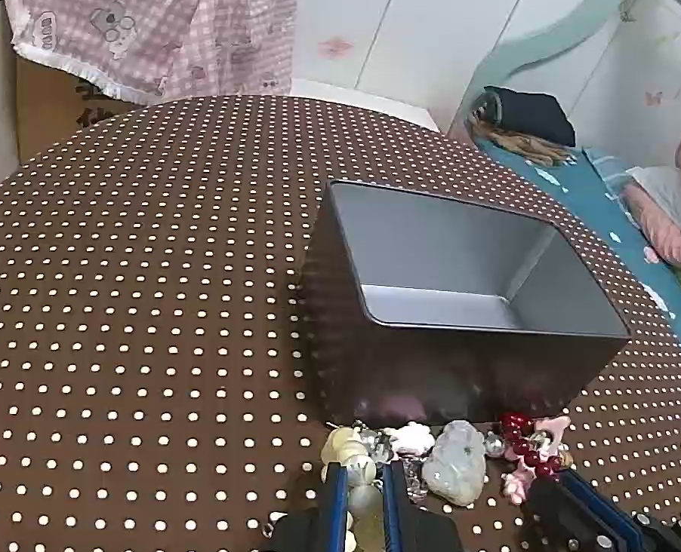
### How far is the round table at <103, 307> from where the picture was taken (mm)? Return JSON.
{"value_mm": 214}

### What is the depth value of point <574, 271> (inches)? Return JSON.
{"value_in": 9.5}

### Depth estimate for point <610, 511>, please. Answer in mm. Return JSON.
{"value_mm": 156}

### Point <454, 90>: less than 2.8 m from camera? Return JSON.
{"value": true}

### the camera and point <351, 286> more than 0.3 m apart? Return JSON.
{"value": false}

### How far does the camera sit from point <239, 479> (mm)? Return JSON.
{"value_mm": 169}

